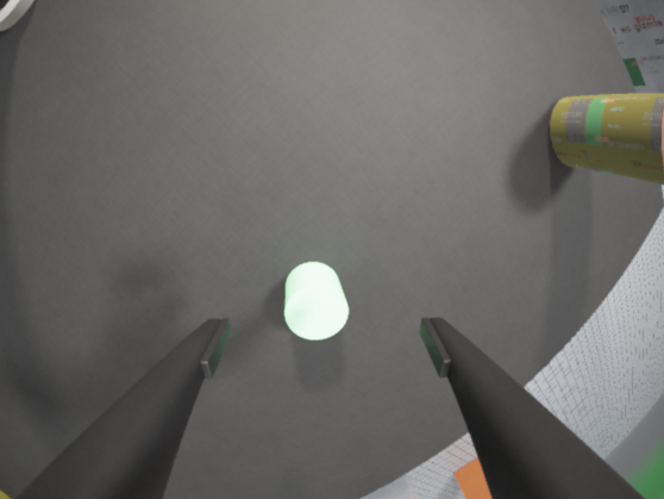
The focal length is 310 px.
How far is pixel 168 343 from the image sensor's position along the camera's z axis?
0.24 m

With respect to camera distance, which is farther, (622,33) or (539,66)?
(622,33)

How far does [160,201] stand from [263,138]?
0.288ft

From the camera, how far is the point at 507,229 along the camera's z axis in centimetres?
24.3

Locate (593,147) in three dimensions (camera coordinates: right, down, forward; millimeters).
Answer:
(201, -76, 173)

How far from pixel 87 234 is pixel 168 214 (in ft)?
0.26

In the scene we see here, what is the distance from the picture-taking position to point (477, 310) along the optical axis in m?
0.27

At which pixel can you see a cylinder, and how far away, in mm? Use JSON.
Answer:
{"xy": [314, 301], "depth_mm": 197}

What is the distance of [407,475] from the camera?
4.342ft

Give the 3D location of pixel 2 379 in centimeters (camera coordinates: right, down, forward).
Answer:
(-44.7, 18.5, 23.2)

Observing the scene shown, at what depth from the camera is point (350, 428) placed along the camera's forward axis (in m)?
0.29

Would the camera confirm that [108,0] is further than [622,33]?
No

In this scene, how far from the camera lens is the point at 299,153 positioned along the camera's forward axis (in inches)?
8.04

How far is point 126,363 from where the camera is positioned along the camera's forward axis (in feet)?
0.79

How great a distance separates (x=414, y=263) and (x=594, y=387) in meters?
2.20

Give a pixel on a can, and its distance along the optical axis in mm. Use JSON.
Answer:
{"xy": [625, 136], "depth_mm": 138}

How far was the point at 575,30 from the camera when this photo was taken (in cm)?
18.9

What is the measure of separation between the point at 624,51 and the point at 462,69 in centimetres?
65.4
